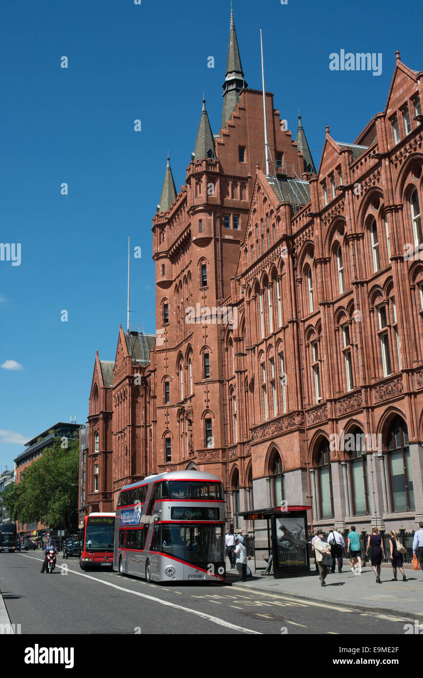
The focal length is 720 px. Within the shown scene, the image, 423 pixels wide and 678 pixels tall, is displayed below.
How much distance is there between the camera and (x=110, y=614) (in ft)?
53.4

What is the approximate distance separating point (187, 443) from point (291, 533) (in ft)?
103

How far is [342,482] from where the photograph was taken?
3297 cm

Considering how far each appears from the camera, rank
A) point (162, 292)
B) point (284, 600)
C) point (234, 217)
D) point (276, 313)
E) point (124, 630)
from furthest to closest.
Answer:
point (162, 292) → point (234, 217) → point (276, 313) → point (284, 600) → point (124, 630)

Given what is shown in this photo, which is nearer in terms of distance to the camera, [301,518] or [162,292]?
[301,518]

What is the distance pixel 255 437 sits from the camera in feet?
144

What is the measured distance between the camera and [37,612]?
17125 millimetres

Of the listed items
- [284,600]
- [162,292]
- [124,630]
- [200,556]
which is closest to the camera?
[124,630]

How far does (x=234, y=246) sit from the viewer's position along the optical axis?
55.5 m

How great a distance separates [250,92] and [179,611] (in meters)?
48.3

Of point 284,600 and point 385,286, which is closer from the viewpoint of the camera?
point 284,600

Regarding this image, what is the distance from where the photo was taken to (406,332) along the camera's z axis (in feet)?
91.5

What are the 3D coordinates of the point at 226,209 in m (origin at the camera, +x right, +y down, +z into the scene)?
(1.15, -10.06, 55.44)

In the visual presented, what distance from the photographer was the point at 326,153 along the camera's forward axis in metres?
36.3

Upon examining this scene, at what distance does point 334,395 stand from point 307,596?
1455cm

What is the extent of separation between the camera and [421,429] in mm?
27016

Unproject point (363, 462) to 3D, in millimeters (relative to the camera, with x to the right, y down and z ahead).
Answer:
(6705, 5452, 31703)

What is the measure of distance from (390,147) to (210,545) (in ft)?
58.0

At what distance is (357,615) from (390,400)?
46.3 feet

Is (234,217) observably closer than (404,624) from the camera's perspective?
No

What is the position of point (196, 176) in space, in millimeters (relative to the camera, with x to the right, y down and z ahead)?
(-1156, -12604, 55656)

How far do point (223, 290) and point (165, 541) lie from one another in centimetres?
3021

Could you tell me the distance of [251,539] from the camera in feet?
132
